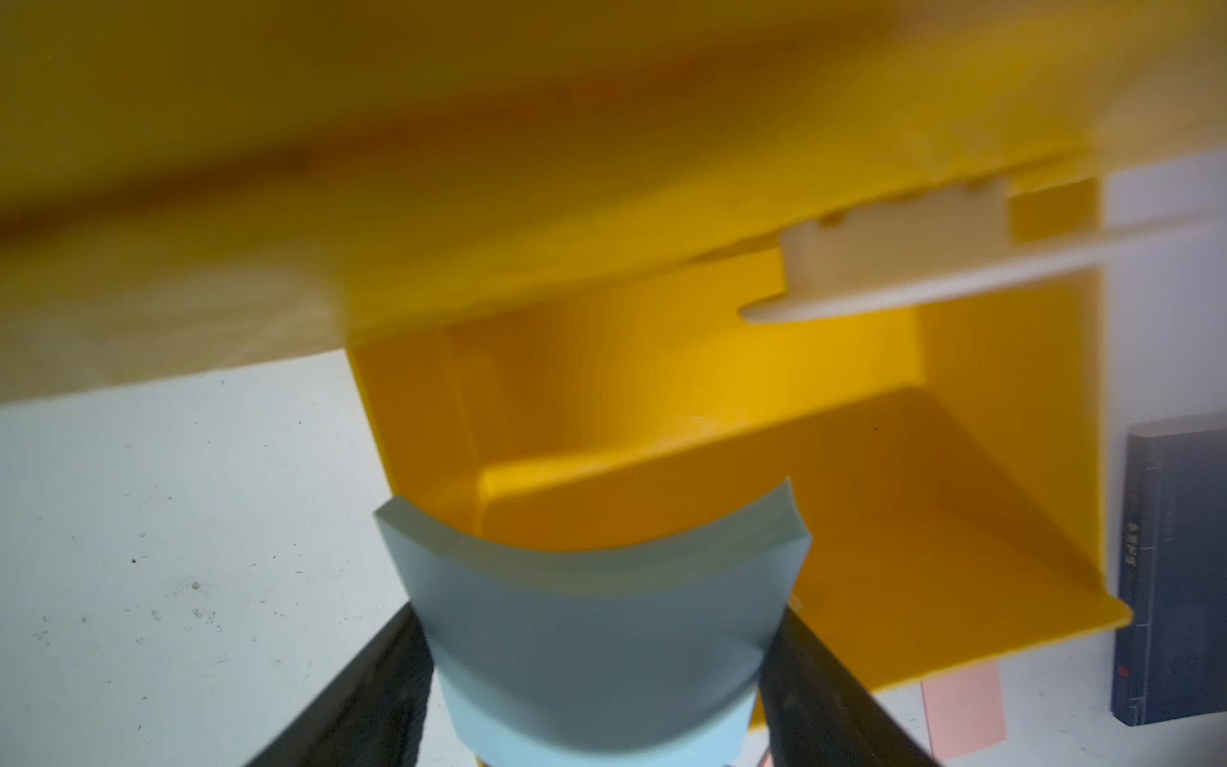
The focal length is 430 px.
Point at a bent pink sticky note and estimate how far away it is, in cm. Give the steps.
Location: (965, 712)
Endpoints: (926, 718), (1003, 705)
Apparent size = sqrt((1003 - 926)**2 + (718 - 705)**2) = 78 px
Real size ~ 5.4 cm
Depth = focal length * real size / apparent size = 430 * 5.4 / 78 = 29.8 cm
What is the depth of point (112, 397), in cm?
22.4
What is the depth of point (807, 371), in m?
0.171
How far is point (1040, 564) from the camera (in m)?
0.136
